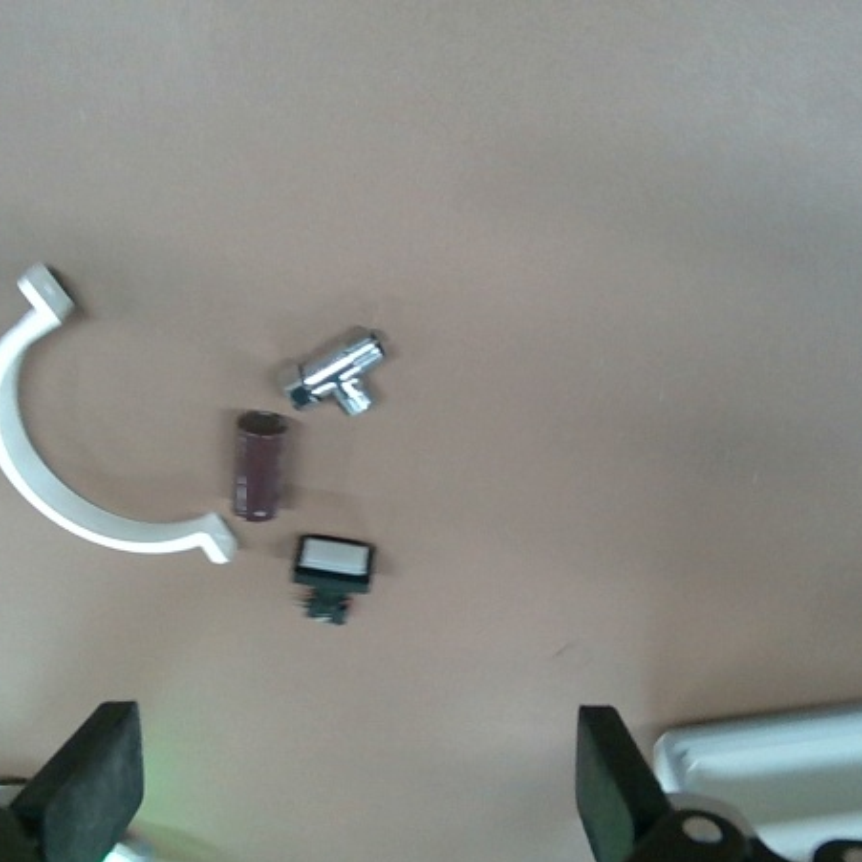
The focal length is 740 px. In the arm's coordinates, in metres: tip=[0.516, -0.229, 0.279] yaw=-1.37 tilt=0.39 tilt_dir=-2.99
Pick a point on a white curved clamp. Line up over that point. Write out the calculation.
White curved clamp: pixel (20, 459)
Where the gripper would land: (394, 346)
Error right in the image ≈ -0.226 m
Error up in the image ≈ -0.064 m
Image right, in the arm's axes = (cos(yaw), sin(yaw)) = (cos(-1.37), sin(-1.37)) = (0.199, -0.980)
Image up, in the arm's axes = (-sin(yaw), cos(yaw)) = (0.980, 0.199)
Move = error right * image right + error up * image up = -0.226 * (0.199, -0.980) + (-0.064) * (0.980, 0.199) = (-0.108, 0.209) m
Target = tip + move = (0.516, -0.229) + (-0.108, 0.209) = (0.408, -0.020) m
Length of the move = sqrt((-0.108)^2 + 0.209^2) = 0.235 m
Lined up to begin with (within 0.02 m)? 0.235 >= 0.02, so no
